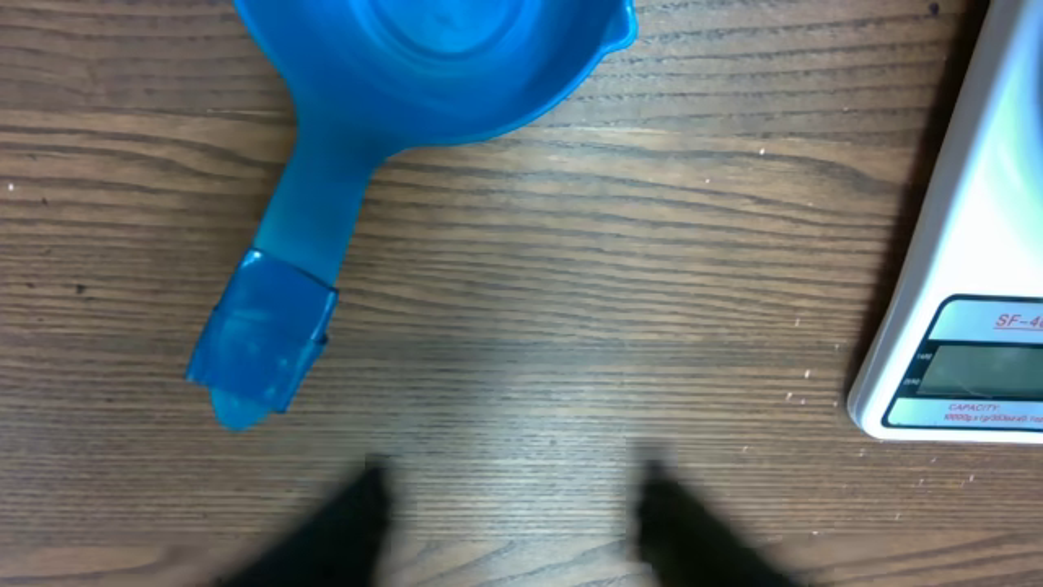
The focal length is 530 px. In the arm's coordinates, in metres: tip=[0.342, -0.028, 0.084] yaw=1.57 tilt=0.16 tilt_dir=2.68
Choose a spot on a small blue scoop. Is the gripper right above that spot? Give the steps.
Small blue scoop: pixel (408, 66)
Going straight down, the gripper lands at: (501, 308)
Offset right in the image ≈ -0.027 m
Offset up in the image ≈ 0.077 m
Image right, in the arm's axes = (cos(yaw), sin(yaw)) = (cos(1.57), sin(1.57)) = (0.001, 1.000)
Image up, in the arm's axes = (-sin(yaw), cos(yaw)) = (-1.000, 0.001)
Move = offset right × image right + offset up × image up = -0.027 × (0.001, 1.000) + 0.077 × (-1.000, 0.001) = (-0.077, -0.027) m
Goal = tip + move = (0.342, -0.028) + (-0.077, -0.027) = (0.265, -0.055) m
Length of the move = √((-0.077)² + (-0.027)²) = 0.082 m
Lined up (within 0.02 m)? 0.082 ≥ 0.02, so no
